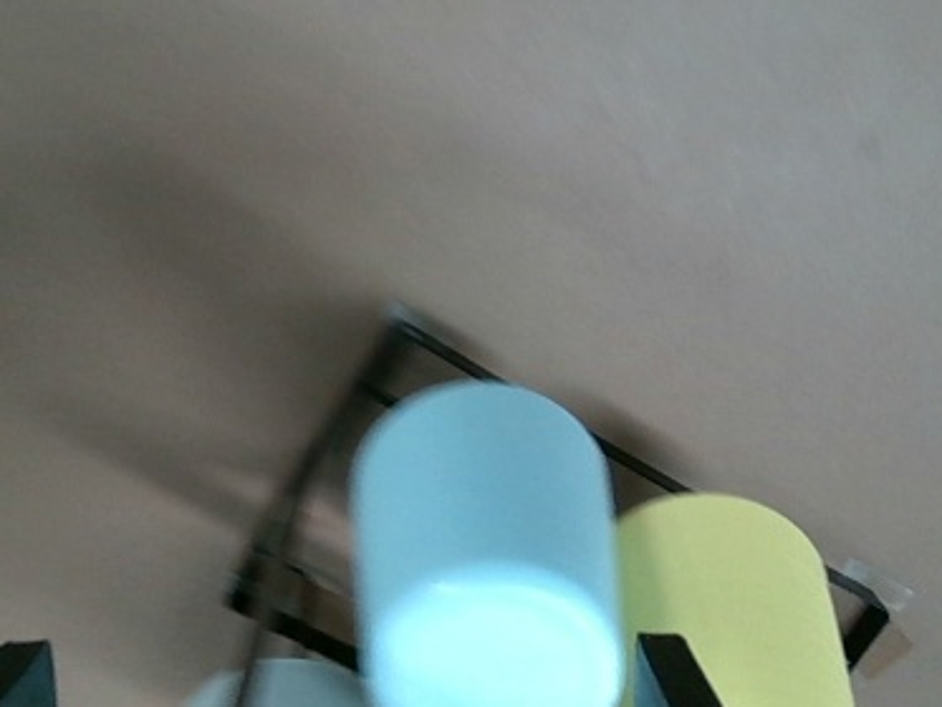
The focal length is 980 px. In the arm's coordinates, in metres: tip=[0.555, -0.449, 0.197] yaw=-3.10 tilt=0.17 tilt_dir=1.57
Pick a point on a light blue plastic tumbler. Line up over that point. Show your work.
Light blue plastic tumbler: pixel (491, 647)
Where the gripper would land: (387, 310)
Error right in the image ~ 0.027 m
Error up in the image ~ -0.033 m
Image right, in the arm's axes = (cos(yaw), sin(yaw)) = (cos(-3.10), sin(-3.10)) = (-0.999, -0.042)
Image up, in the arm's axes = (-sin(yaw), cos(yaw)) = (0.042, -0.999)
Move = error right * image right + error up * image up = 0.027 * (-0.999, -0.042) + (-0.033) * (0.042, -0.999) = (-0.028, 0.032) m
Target = tip + move = (0.555, -0.449) + (-0.028, 0.032) = (0.527, -0.417) m
Distance to move = sqrt((-0.028)**2 + 0.032**2) = 0.043 m
Lined up already (within 0.02 m)? 0.043 >= 0.02, so no
